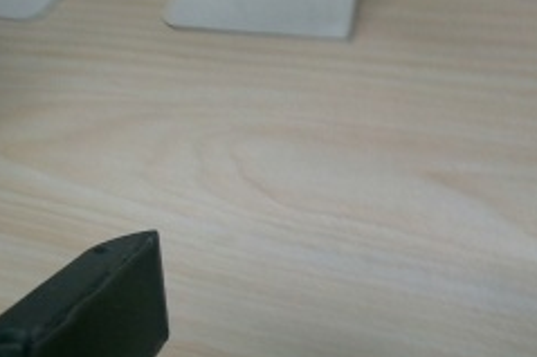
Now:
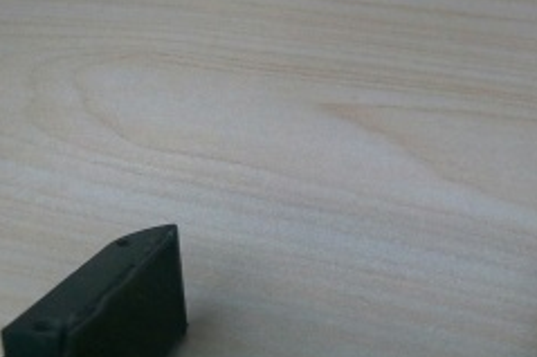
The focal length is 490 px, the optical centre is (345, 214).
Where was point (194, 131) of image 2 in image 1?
[327, 194]
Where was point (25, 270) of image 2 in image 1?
[210, 302]
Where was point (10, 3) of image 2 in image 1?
[173, 87]
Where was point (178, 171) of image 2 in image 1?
[318, 227]
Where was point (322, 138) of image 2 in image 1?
[429, 201]
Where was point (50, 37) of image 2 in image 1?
[207, 115]
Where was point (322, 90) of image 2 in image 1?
[426, 161]
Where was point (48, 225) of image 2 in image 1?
[223, 268]
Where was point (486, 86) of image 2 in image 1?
out of view
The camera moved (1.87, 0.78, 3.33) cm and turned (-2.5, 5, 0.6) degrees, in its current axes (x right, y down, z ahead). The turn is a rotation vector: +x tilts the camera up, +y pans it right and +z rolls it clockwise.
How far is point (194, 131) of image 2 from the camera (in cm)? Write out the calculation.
In image 1: (327, 194)
Lens distortion: small
Corrected for the turn = (327, 194) rotated by (2.5, -5, -0.6) degrees = (283, 173)
Shift in x = 283 - 194 = 89 px
Pixels from centre = 283 - 345 = -62 px
Depth = (focal length × move right - pixels from centre × move ahead) / shift = (490 × 1.87 - (-62) × 3.33) / 89 = (916.3 - (-206.46)) / 89 = 1122.76 / 89 = 12.6 cm
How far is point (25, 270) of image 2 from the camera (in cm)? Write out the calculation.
In image 1: (210, 302)
Lens distortion: small
Corrected for the turn = (210, 302) rotated by (2.5, -5, -0.6) degrees = (165, 284)
Shift in x = 165 - 25 = 140 px
Pixels from centre = 165 - 345 = -180 px
Depth = (focal length × move right - pixels from centre × move ahead) / shift = (490 × 1.87 - (-180) × 3.33) / 140 = (916.3 - (-599.4)) / 140 = 1515.7 / 140 = 10.8 cm
